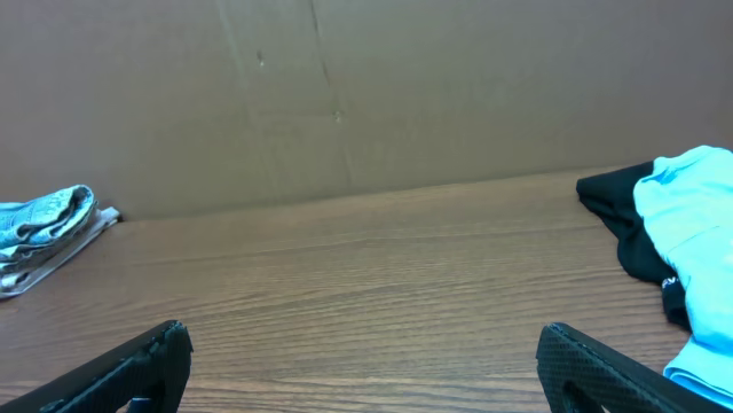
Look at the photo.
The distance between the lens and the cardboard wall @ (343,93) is 59.1 centimetres.
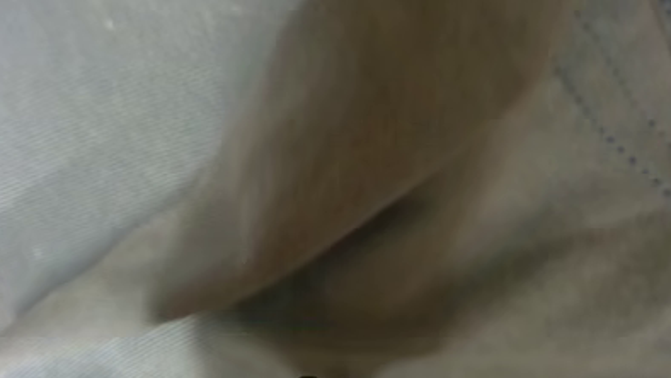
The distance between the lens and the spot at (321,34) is 10.2 centimetres.
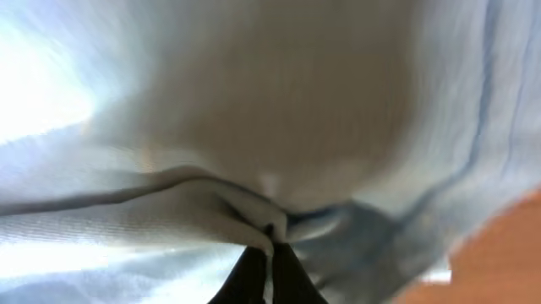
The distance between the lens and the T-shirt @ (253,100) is 9.3 centimetres.
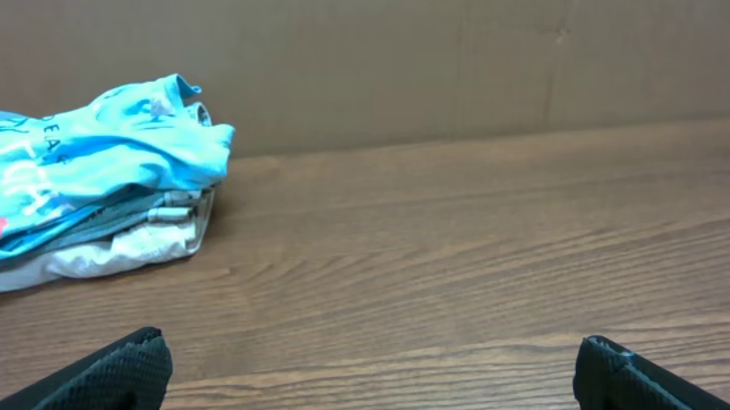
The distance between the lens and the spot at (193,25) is 53.5 centimetres.
